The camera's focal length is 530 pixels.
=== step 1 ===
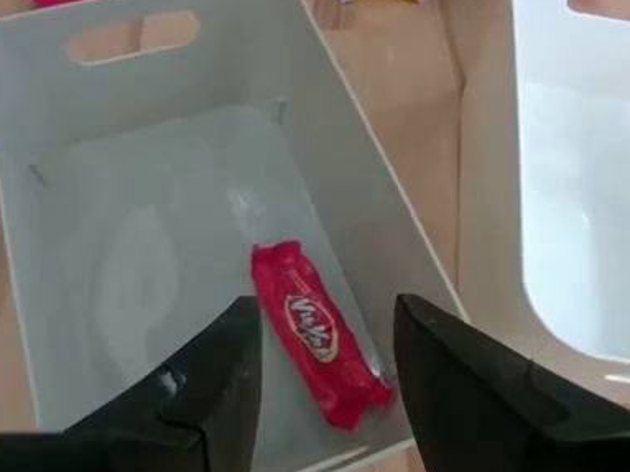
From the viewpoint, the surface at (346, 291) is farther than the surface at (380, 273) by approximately 33 millimeters.
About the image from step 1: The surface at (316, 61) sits 220 millimeters from the camera.
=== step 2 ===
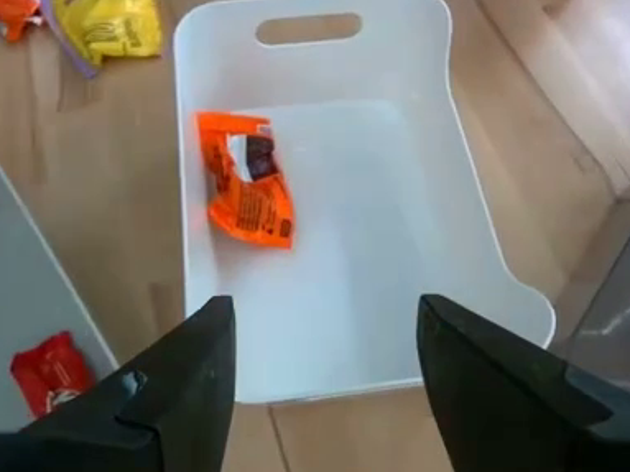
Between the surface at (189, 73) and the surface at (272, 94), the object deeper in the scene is the surface at (272, 94).
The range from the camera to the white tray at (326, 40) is 304 millimeters.
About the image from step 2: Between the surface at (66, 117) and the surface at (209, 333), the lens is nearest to the surface at (209, 333).
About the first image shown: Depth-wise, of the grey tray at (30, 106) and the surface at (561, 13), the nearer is the grey tray at (30, 106).
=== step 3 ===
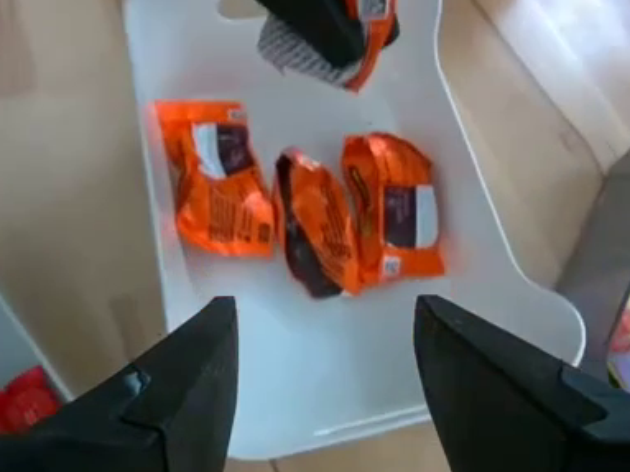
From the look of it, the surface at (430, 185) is 254 millimeters from the camera.
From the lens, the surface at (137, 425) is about 58 millimeters away.
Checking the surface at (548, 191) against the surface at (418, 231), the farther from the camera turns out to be the surface at (548, 191).
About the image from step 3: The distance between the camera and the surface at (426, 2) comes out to 246 millimeters.
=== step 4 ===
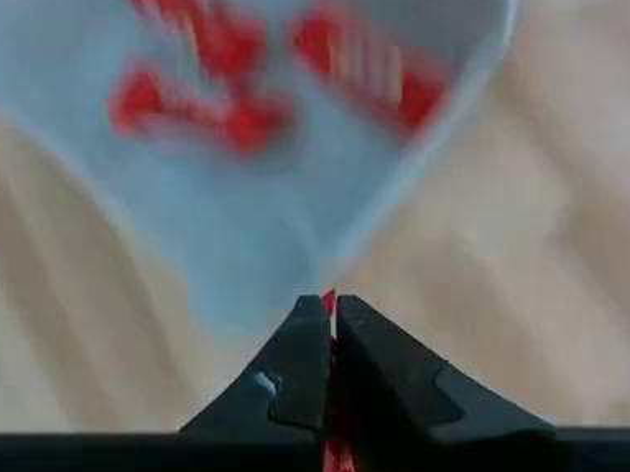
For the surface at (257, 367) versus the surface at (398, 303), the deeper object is the surface at (398, 303).
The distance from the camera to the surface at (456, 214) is 220 millimeters.
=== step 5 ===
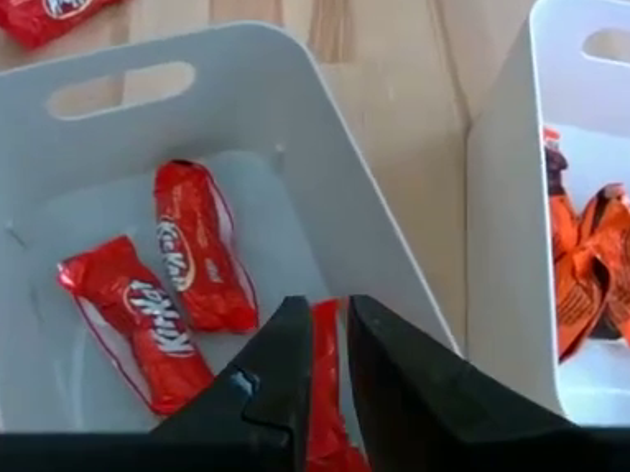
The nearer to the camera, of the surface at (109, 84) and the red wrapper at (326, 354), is the red wrapper at (326, 354).
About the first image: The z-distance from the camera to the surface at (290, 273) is 238 millimeters.
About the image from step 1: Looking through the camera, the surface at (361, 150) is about 204 millimeters away.
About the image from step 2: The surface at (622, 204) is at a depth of 308 millimeters.
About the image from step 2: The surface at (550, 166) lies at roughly 329 millimeters from the camera.
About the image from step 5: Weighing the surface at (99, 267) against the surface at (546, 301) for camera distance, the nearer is the surface at (546, 301).
